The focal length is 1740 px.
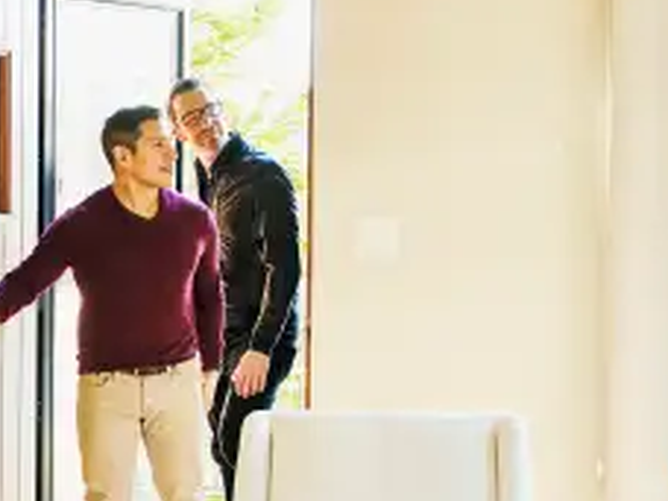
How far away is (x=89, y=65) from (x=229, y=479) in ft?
5.23

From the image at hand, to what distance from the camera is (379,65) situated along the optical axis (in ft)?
15.9

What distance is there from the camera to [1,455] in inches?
192

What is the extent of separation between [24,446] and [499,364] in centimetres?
141

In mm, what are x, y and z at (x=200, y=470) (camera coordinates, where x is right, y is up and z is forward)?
(-366, -604, 4786)

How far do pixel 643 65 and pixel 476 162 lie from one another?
536 mm

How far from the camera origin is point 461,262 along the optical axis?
4.82m

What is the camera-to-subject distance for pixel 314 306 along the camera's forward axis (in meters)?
4.90

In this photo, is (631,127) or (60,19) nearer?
(631,127)

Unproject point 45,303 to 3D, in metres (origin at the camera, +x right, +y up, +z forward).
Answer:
(-0.87, -0.16, 5.29)

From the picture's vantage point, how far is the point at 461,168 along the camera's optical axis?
15.7ft

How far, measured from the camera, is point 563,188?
4.74 metres

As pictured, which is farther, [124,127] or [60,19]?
[60,19]

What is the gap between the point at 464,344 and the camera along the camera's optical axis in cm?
482

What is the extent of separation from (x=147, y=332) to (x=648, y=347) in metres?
1.33

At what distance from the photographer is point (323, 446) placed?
142 inches

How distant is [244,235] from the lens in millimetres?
5072

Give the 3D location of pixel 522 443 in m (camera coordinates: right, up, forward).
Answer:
(0.39, -0.40, 3.58)

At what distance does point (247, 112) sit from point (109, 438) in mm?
2748

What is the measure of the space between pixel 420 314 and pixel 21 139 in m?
1.25
